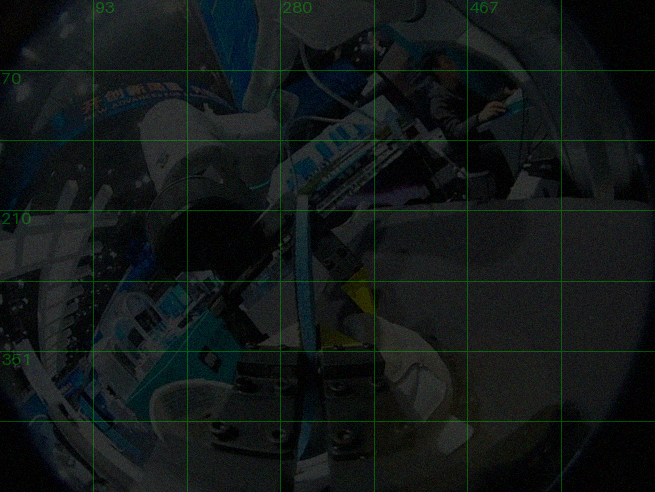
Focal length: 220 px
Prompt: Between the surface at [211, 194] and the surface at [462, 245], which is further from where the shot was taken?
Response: surface at [462, 245]

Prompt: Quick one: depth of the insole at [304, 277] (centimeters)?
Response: 10

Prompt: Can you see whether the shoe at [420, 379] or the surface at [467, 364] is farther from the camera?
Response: surface at [467, 364]

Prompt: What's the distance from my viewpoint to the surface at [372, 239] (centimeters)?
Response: 56

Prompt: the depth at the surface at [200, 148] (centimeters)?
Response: 17

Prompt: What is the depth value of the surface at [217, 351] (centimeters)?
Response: 43

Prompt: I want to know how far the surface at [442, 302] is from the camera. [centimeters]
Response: 21

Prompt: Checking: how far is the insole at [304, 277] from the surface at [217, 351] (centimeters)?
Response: 47

